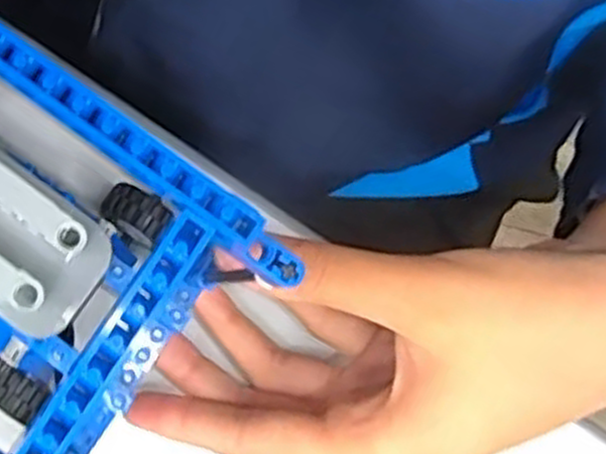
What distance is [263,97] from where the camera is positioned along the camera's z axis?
34.6 centimetres

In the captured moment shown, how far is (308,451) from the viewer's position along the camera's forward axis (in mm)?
255

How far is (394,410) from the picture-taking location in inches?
9.89

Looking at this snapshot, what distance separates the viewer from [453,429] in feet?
0.80

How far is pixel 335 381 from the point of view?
293mm

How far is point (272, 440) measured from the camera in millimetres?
259

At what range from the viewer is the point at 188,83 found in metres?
0.34

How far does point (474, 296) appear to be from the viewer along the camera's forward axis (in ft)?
0.78

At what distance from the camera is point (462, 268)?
0.24 m
